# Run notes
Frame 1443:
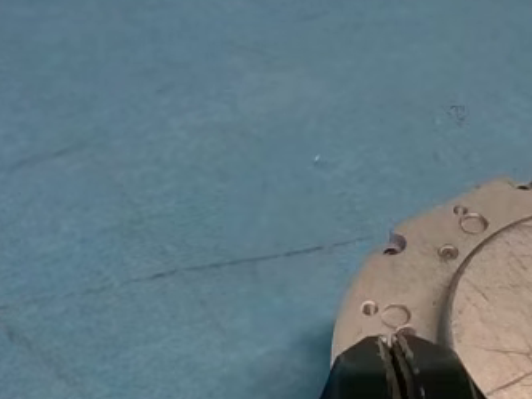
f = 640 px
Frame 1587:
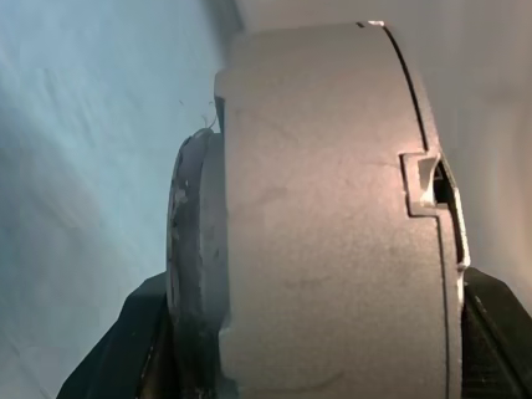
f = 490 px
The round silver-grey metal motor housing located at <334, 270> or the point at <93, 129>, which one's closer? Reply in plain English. Going with the round silver-grey metal motor housing located at <334, 270>.
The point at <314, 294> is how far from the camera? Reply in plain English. It's 2.5 inches away.
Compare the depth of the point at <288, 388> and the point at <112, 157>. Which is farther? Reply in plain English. The point at <112, 157> sits farther back.
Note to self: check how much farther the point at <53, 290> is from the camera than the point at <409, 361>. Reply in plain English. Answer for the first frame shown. Just about 2.5 inches.
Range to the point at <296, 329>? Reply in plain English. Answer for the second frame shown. Somewhere near 2.5 inches.
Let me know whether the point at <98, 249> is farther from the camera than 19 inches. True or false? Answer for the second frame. False.
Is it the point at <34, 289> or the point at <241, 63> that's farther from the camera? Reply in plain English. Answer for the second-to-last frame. The point at <241, 63> is further.
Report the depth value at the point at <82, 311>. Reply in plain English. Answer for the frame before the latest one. 5.6 inches.
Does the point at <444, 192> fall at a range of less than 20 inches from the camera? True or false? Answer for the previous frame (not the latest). True.
